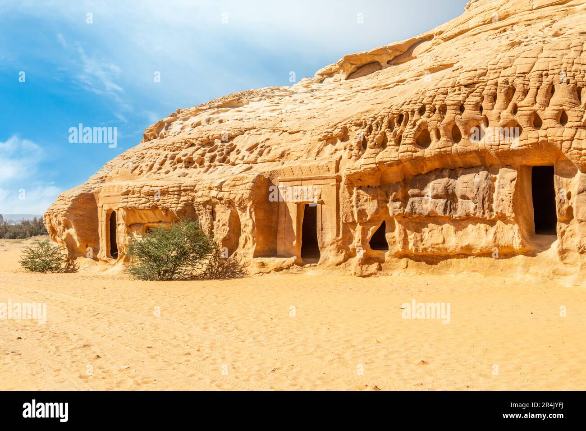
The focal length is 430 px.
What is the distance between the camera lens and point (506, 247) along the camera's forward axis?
450 inches

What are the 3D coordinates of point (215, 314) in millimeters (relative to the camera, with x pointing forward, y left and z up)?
(9703, 1752, -2240)

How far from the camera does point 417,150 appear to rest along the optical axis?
496 inches

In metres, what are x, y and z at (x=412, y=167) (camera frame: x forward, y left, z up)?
(13.01, -3.60, 1.44)

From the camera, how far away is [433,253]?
1286cm

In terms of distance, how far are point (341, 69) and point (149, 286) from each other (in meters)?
16.4

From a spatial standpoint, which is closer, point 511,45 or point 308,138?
point 511,45

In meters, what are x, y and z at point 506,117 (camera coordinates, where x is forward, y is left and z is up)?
(11.20, -5.56, 2.55)

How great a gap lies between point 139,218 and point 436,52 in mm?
14862

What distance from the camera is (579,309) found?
846cm

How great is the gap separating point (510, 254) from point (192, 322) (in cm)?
843

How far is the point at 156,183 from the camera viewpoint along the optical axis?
59.3ft

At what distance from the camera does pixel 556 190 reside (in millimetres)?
10773

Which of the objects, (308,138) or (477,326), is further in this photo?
(308,138)

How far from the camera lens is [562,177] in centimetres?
1073

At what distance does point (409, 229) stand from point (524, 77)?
514 centimetres

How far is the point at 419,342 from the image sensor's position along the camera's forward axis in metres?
7.09

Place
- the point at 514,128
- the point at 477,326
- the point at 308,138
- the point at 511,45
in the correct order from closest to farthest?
the point at 477,326
the point at 514,128
the point at 511,45
the point at 308,138

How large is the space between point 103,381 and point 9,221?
7683cm

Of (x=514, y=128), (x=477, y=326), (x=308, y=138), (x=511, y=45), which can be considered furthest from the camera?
(x=308, y=138)

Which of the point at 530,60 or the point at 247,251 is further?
the point at 247,251

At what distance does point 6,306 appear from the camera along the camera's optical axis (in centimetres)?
1109

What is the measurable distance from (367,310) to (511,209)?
16.0ft
